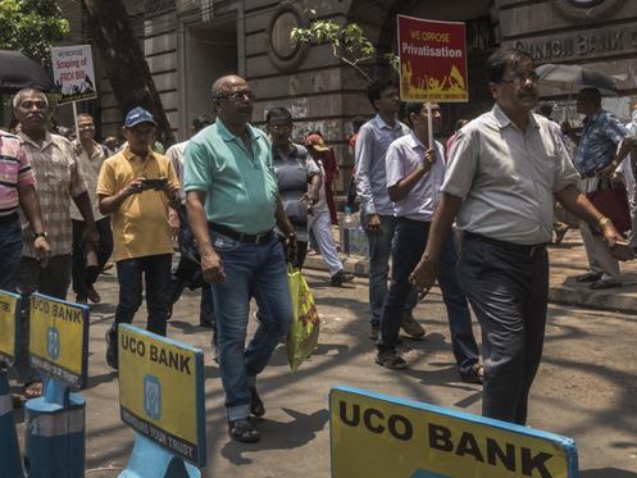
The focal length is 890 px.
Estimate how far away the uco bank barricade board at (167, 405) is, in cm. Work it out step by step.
Edges: (119, 325), (203, 467)
Physical span ~ 42.4 cm
Apparent span = sqrt((203 - 119)**2 + (467 - 325)**2) = 165 px
Depth = focal length * physical span / apparent span = 890 * 42.4 / 165 = 228.7 cm
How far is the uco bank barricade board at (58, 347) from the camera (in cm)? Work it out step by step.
Edges: (32, 294), (84, 387)
Physical span ~ 34.3 cm
Apparent span = sqrt((84 - 32)**2 + (387 - 294)**2) = 107 px
Depth = focal length * physical span / apparent span = 890 * 34.3 / 107 = 285.3 cm
